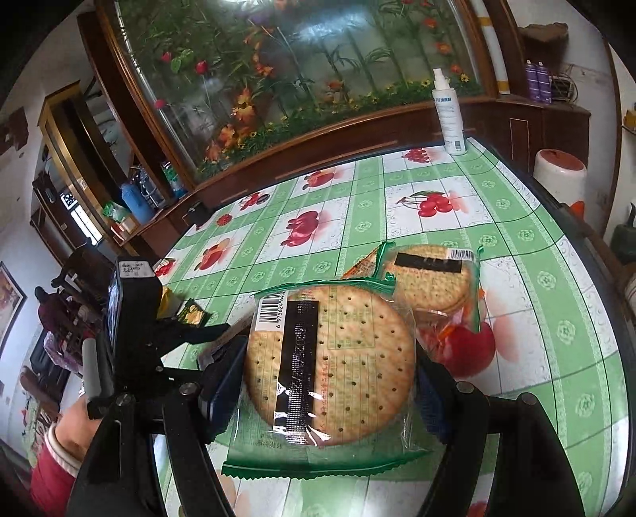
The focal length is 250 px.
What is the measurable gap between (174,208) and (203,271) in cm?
122.8

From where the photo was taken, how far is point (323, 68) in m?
0.855

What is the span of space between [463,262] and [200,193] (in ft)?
5.084

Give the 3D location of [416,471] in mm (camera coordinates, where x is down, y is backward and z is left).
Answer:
(130, -114, -61)

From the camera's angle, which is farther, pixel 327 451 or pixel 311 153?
pixel 311 153

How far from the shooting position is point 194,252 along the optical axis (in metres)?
0.508

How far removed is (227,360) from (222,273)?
319 mm

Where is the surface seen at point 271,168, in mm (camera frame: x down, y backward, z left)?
(-557, -1192, 279)

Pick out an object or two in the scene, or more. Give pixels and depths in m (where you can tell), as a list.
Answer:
- red sleeve [51,481]
- orange packet [361,264]
- green wrapper [357,350]: 0.097 m
- white spray bottle [451,115]: 0.324 m

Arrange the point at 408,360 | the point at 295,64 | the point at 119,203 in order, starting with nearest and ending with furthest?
1. the point at 408,360
2. the point at 295,64
3. the point at 119,203

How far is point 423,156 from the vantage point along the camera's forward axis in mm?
419

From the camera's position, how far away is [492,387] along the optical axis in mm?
132

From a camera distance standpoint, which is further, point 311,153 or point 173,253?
point 311,153

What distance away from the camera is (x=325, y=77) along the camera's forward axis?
2.923 ft

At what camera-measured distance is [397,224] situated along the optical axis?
297 mm

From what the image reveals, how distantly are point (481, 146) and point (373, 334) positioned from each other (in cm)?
44.8

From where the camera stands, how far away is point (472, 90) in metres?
0.750

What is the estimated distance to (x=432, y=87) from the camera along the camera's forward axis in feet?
2.691
